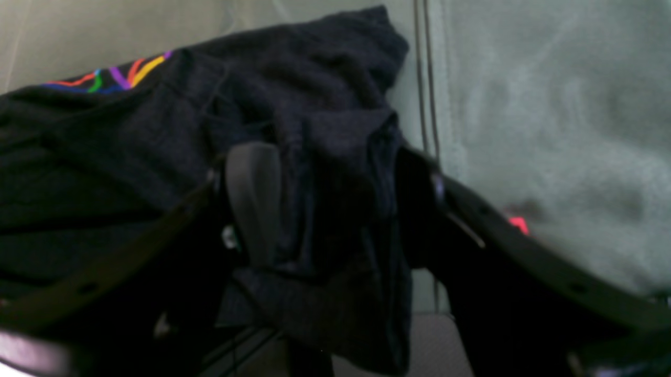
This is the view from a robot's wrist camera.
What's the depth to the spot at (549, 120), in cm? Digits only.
15.5

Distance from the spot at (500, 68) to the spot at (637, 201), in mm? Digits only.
96

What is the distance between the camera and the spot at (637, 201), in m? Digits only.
0.139

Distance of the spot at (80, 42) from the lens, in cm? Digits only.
23.3

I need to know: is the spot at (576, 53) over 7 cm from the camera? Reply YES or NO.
YES

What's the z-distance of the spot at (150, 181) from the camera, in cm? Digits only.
15.3

